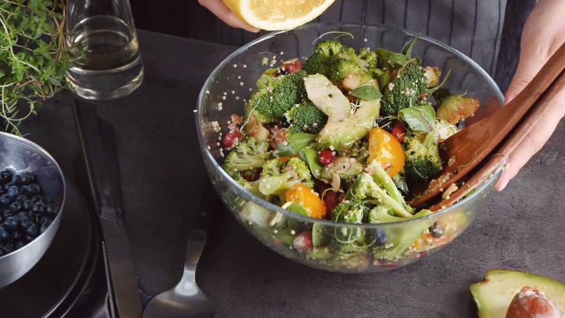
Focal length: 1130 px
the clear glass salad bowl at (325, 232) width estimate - 207 millimetres.
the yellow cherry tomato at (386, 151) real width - 27 millimetres.
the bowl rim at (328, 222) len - 218 millimetres.
